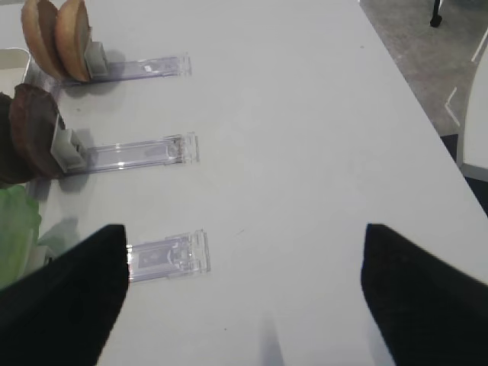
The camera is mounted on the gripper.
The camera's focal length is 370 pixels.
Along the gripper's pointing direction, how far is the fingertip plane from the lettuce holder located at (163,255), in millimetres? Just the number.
185
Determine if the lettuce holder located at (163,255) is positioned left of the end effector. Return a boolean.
True
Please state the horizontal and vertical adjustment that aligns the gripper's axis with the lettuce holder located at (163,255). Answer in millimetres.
left 74 / down 129
